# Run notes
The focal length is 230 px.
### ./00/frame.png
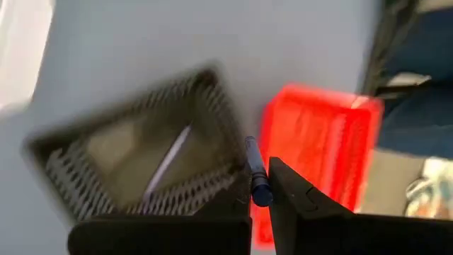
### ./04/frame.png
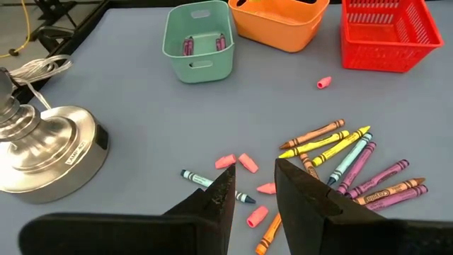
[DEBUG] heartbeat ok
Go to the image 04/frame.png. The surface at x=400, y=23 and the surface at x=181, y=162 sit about 42.4 cm from each other.
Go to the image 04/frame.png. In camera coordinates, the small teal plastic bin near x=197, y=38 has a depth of 43.7 cm.
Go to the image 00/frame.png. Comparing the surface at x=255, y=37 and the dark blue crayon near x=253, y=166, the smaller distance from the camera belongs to the dark blue crayon near x=253, y=166.
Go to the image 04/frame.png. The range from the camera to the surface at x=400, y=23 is 38.3 cm.
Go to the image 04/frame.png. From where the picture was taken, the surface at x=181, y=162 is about 28.6 cm away.
